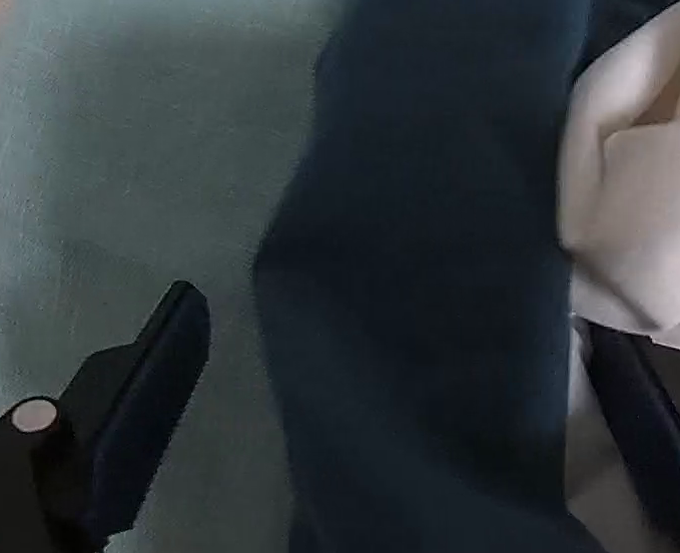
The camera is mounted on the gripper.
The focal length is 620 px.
Prompt: Say how far the dark blue garment at 461,126 is from the spot at pixel 193,408. Use meters.
Response: 0.091

Prompt: The spot at pixel 193,408: how much farther than the dark blue garment at 461,126? Use meters.
Response: 0.047

Prompt: How much larger is the depth of the spot at pixel 270,513 than that of the spot at pixel 672,50? Use meters.
Response: 0.063

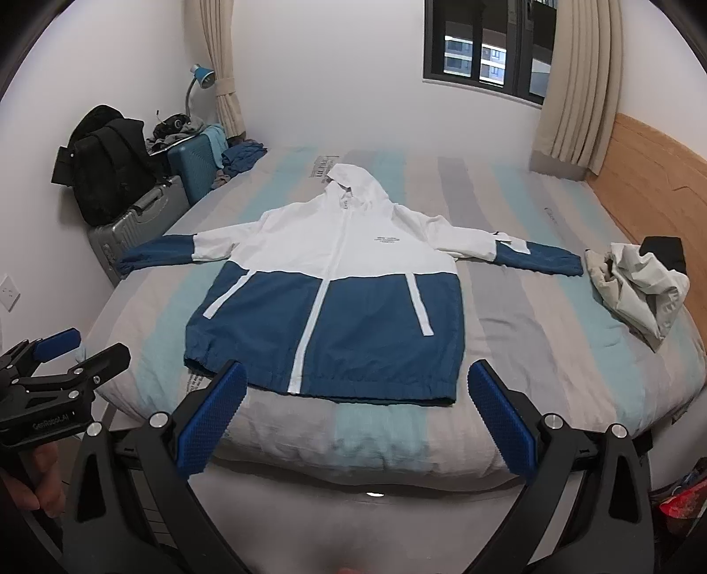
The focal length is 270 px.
Prompt: Say how far the spot at pixel 256,485 is from the spot at pixel 379,458. Use meters.
Response: 0.561

Prompt: The spot at pixel 385,126: how much farther than the spot at pixel 379,458? Use meters.
Response: 0.834

Prompt: How much larger is the depth of the spot at pixel 448,165 than that of the spot at pixel 372,198? Use meters.
Response: 0.263

